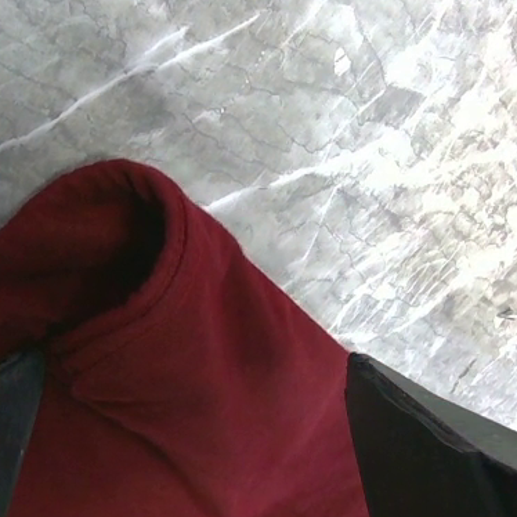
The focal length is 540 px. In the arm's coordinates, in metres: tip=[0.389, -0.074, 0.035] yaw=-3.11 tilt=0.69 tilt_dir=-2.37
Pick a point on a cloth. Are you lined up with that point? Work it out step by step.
Cloth: pixel (191, 438)
Spot straight below the gripper: (164, 340)
Gap right in the picture ~ 0.011 m
Gap up in the picture ~ -0.044 m
Picture right, in the arm's axes = (cos(yaw), sin(yaw)) = (cos(-3.11), sin(-3.11)) = (-1.000, -0.032)
Picture up, in the arm's axes = (-sin(yaw), cos(yaw)) = (0.032, -1.000)
Move = gap right * picture right + gap up * picture up = 0.011 * (-1.000, -0.032) + (-0.044) * (0.032, -1.000) = (-0.012, 0.044) m
Goal = tip + move = (0.389, -0.074) + (-0.012, 0.044) = (0.377, -0.030) m
Distance to move = sqrt((-0.012)**2 + 0.044**2) = 0.046 m
Lined up (within 0.02 m)? 0.046 >= 0.02, so no
